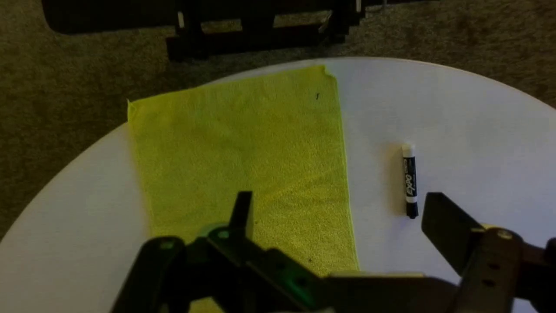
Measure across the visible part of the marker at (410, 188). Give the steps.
Physical size ≈ 12.1 cm
Endpoints: (407, 143), (413, 218)
Size in the image = √((413 − 407)² + (218 − 143)²) = 75 px
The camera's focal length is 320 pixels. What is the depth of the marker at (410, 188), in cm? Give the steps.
Distance from the camera = focal length × physical size / size in the image = 320 × 12.1 / 75 = 51.6 cm
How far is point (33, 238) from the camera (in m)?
0.497
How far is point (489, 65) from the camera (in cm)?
118.4
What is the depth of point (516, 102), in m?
0.491
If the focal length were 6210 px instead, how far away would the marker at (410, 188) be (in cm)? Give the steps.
Distance from the camera = focal length × physical size / size in the image = 6210 × 12.1 / 75 = 1001.9 cm
